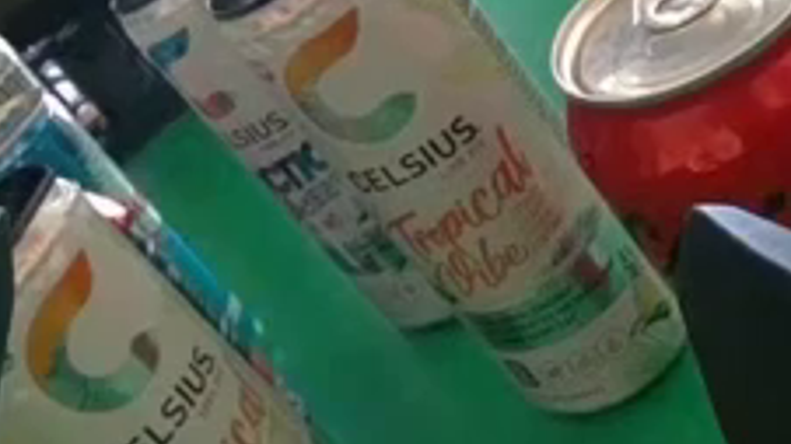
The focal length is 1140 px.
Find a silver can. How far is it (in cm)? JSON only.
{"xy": [348, 12], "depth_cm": 27.9}
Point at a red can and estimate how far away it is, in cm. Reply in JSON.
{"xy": [743, 61], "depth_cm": 19.7}
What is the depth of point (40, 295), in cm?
25.5
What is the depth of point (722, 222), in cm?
10.1
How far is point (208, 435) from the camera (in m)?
0.274
